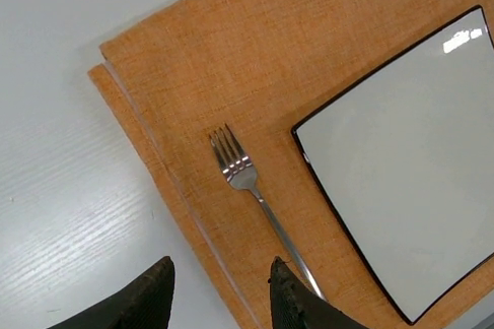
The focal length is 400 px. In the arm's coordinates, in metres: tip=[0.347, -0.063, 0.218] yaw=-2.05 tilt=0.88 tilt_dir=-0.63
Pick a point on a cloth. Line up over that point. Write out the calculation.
Cloth: pixel (254, 51)
Spot straight below the gripper: (190, 234)
Offset right in the image ≈ 0.053 m
Offset up in the image ≈ 0.157 m
Image right, in the arm's axes = (cos(yaw), sin(yaw)) = (cos(-2.05), sin(-2.05)) = (-0.461, -0.887)
Image up, in the arm's axes = (-sin(yaw), cos(yaw)) = (0.887, -0.461)
Move = offset right * image right + offset up * image up = 0.053 * (-0.461, -0.887) + 0.157 * (0.887, -0.461) = (0.115, -0.119) m
Target = tip + move = (0.347, -0.063) + (0.115, -0.119) = (0.462, -0.182) m
Length of the move = sqrt(0.115^2 + (-0.119)^2) = 0.165 m
Lined up to begin with (within 0.02 m)? 0.165 >= 0.02, so no
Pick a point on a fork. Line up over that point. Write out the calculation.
Fork: pixel (238, 171)
Spot straight below the gripper: (190, 234)
Offset right in the image ≈ 0.042 m
Offset up in the image ≈ 0.054 m
Image right, in the arm's axes = (cos(yaw), sin(yaw)) = (cos(-2.05), sin(-2.05)) = (-0.461, -0.887)
Image up, in the arm's axes = (-sin(yaw), cos(yaw)) = (0.887, -0.461)
Move = offset right * image right + offset up * image up = 0.042 * (-0.461, -0.887) + 0.054 * (0.887, -0.461) = (0.029, -0.062) m
Target = tip + move = (0.347, -0.063) + (0.029, -0.062) = (0.376, -0.125) m
Length of the move = sqrt(0.029^2 + (-0.062)^2) = 0.068 m
Lined up to begin with (within 0.02 m)? 0.068 >= 0.02, so no
